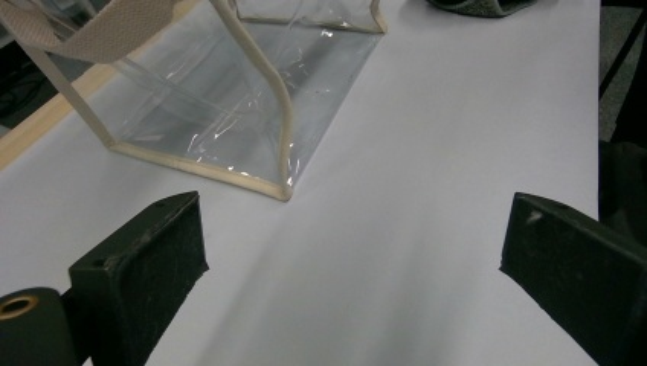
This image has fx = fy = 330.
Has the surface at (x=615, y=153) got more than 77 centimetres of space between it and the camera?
nope
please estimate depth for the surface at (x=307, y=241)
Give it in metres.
approximately 0.242 metres
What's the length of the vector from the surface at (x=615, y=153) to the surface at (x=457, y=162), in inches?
approximately 10.0 inches
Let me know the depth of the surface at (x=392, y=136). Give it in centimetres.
approximately 29.0 centimetres
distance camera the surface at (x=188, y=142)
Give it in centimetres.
approximately 31.9 centimetres
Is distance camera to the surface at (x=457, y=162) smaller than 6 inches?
nope
